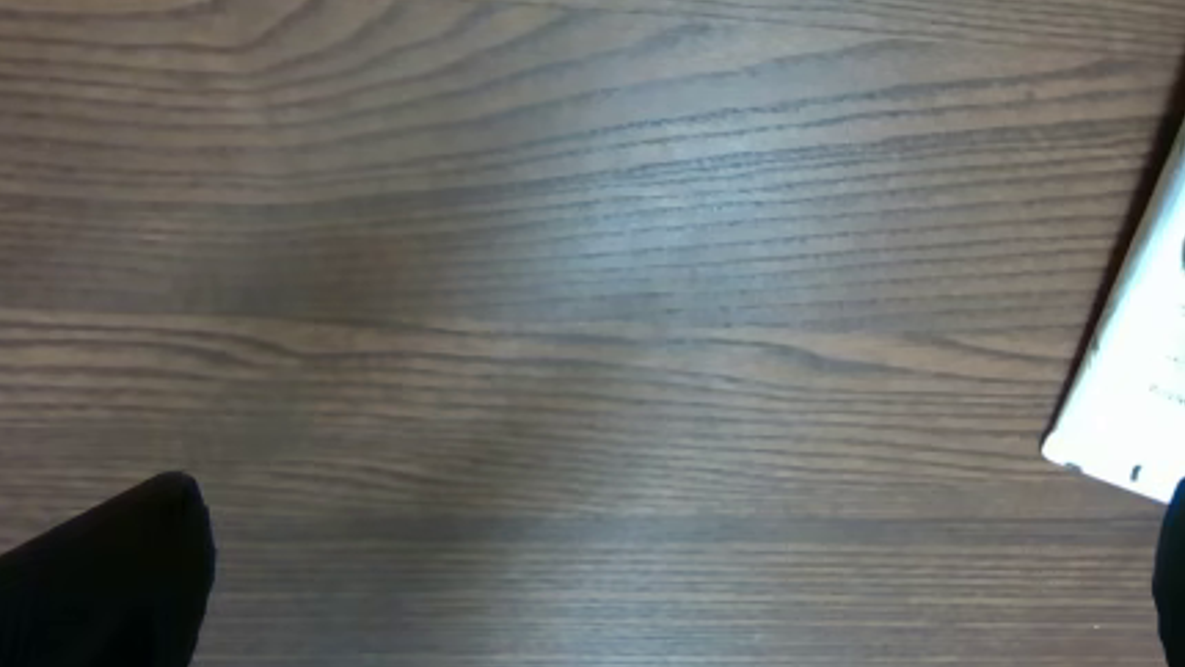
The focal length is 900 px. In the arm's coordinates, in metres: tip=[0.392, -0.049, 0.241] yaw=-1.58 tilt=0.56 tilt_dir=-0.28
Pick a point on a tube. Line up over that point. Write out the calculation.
Tube: at (1147, 428)
Spot straight below the gripper: (560, 350)
Gap right in the image ≈ 0.230 m
Gap up in the image ≈ -0.031 m
Image right, in the arm's axes = (cos(yaw), sin(yaw)) = (cos(-1.58), sin(-1.58)) = (-0.009, -1.000)
Image up, in the arm's axes = (-sin(yaw), cos(yaw)) = (1.000, -0.009)
Move = gap right * image right + gap up * image up = 0.230 * (-0.009, -1.000) + (-0.031) * (1.000, -0.009) = (-0.033, -0.230) m
New position = tip + move = (0.392, -0.049) + (-0.033, -0.230) = (0.359, -0.279) m
Length of the move = sqrt((-0.033)^2 + (-0.230)^2) = 0.232 m
Lined up before moving (within 0.02 m)? 0.232 >= 0.02, so no
